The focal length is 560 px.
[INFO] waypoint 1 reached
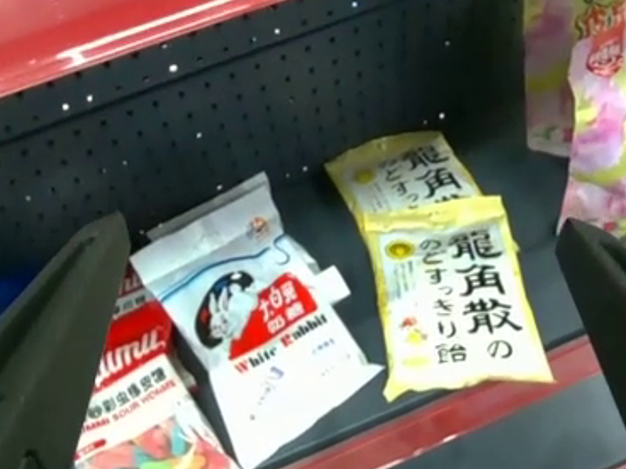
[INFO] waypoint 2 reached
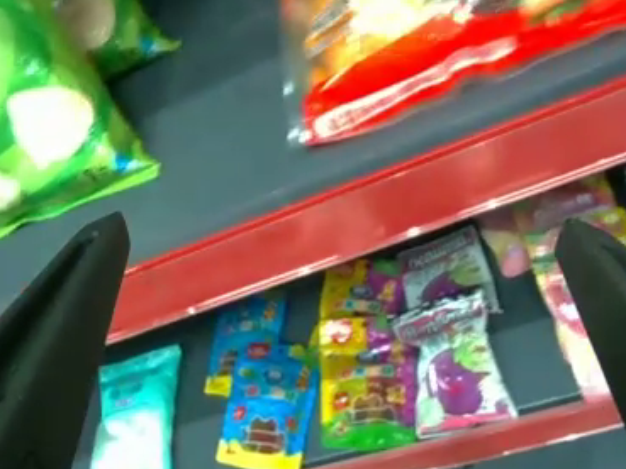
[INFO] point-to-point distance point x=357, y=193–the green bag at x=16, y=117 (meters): 0.22
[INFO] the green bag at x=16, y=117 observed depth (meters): 0.34
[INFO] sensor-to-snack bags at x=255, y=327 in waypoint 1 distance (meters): 0.47
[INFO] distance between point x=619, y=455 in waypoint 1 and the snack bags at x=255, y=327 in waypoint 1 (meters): 0.60
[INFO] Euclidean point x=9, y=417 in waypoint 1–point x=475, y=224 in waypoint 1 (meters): 0.49
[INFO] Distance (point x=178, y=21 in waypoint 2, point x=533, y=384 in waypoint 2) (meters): 0.49
